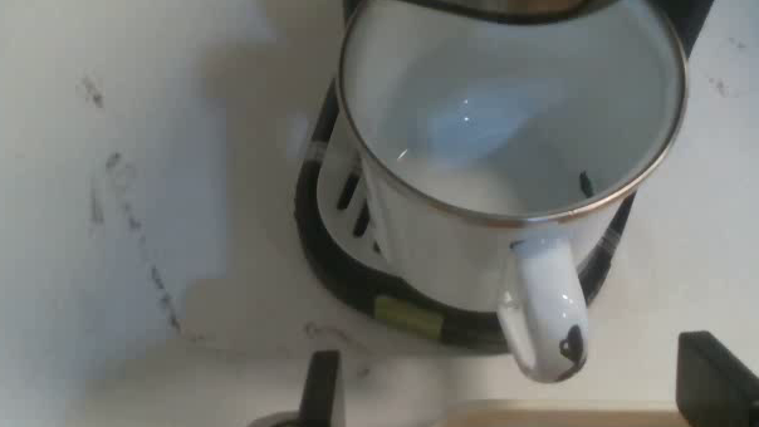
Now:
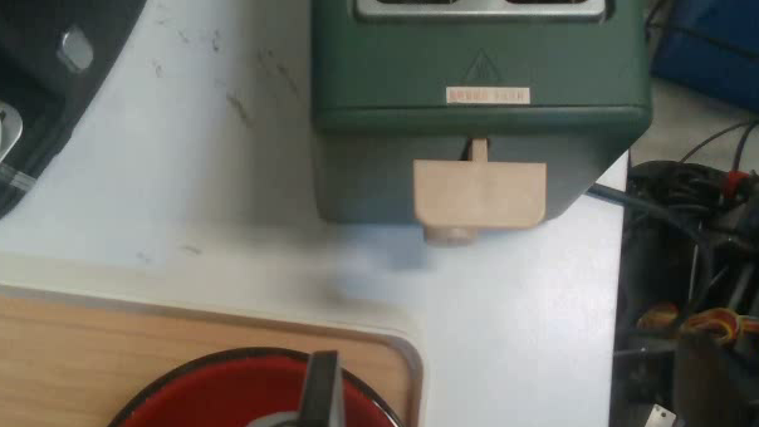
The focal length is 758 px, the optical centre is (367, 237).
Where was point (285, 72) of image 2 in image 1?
out of view
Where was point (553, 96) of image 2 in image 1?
out of view
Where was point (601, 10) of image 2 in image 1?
out of view
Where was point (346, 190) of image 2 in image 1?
out of view
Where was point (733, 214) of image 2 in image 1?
out of view
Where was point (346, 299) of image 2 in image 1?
out of view
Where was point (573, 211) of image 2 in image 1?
out of view
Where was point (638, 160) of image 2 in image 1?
out of view
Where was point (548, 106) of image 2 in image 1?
out of view
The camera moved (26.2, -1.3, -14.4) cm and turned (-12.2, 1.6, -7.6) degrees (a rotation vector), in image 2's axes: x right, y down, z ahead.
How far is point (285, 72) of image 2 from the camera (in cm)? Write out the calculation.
Match in image 1: out of view, so can't triangulate
Estimated depth ≈ 44.1 cm
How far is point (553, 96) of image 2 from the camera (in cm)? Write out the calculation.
Match in image 1: out of view, so can't triangulate
Estimated depth ≈ 27.3 cm
